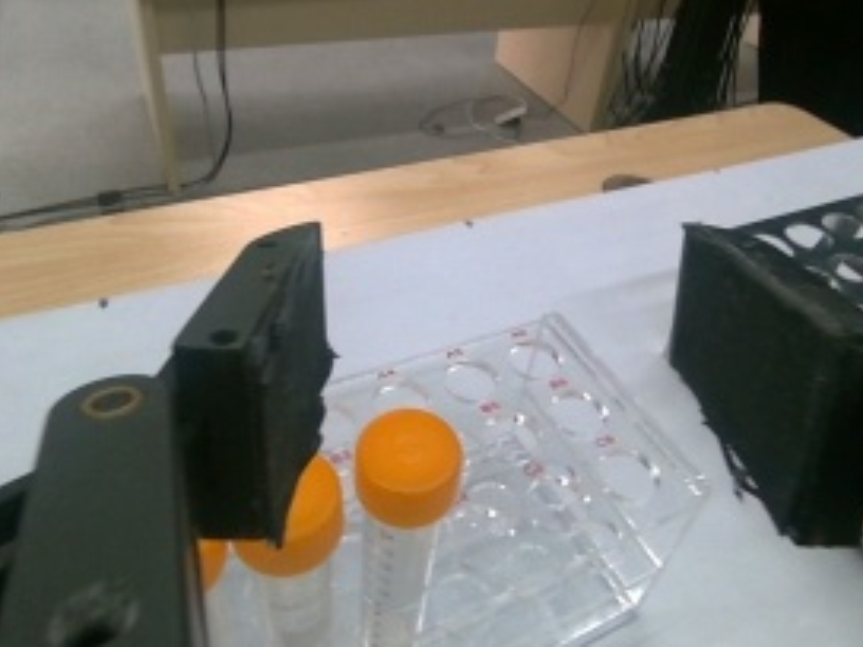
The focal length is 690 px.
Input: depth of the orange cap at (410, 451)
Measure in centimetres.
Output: About 13.2 cm
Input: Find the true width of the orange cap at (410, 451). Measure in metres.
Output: About 0.019 m
